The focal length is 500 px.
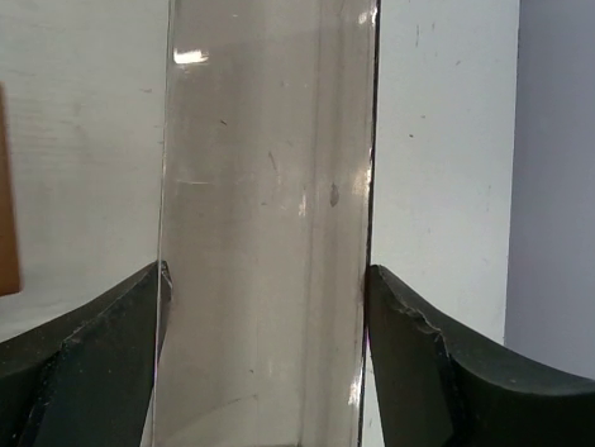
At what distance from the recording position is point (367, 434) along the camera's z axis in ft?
1.092

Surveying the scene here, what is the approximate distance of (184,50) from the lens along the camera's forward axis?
0.195 metres

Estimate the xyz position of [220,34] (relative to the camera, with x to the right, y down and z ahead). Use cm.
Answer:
(-3.1, -7.5, 19.7)

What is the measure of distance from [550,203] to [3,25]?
51.5 cm

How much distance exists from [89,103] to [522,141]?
0.480 metres

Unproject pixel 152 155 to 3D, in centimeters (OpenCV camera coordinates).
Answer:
(-6.0, -2.8, 20.2)

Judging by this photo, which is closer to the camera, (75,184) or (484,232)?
(75,184)

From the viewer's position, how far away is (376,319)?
0.446 feet

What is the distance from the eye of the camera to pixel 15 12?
16.2 centimetres

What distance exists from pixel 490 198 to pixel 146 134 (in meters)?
0.341

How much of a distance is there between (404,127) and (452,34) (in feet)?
0.326

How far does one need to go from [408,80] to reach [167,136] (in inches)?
7.75

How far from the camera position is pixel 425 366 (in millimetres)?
88

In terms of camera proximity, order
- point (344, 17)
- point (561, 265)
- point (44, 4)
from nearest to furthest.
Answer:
point (44, 4)
point (344, 17)
point (561, 265)

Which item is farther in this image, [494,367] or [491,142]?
[491,142]

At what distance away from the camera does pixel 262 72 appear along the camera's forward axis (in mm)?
203

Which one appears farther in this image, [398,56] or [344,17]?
[398,56]

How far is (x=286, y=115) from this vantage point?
0.681 ft

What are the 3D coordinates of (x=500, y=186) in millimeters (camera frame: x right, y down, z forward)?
(188, -34, 462)

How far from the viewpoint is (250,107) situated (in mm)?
205

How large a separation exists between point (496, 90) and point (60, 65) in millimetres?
379

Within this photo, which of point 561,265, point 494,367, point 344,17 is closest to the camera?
point 494,367

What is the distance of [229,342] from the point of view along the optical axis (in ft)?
0.704
